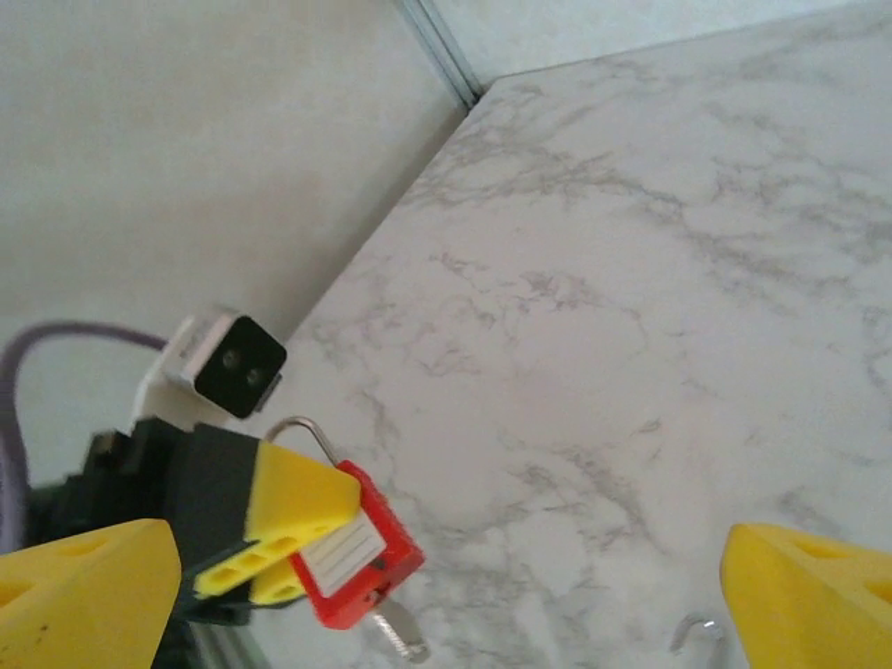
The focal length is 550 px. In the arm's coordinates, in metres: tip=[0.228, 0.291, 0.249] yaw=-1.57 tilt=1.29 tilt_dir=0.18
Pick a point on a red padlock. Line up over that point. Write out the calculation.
Red padlock: at (351, 556)
Where the gripper would land: below the image
Gap right in the image: about -0.078 m
Gap up in the image: about 0.041 m
Image right, in the arm's axes = (cos(yaw), sin(yaw)) = (cos(-1.57), sin(-1.57)) = (0.001, -1.000)
Image up, in the arm's axes = (-sin(yaw), cos(yaw)) = (1.000, 0.001)
Move = gap right * image right + gap up * image up = -0.078 * (0.001, -1.000) + 0.041 * (1.000, 0.001) = (0.041, 0.078) m
Goal = tip + move = (0.228, 0.291) + (0.041, 0.078) = (0.269, 0.369) m
Distance to move = sqrt(0.041^2 + 0.078^2) = 0.088 m
Lined up before moving (within 0.02 m)? 0.088 >= 0.02, so no
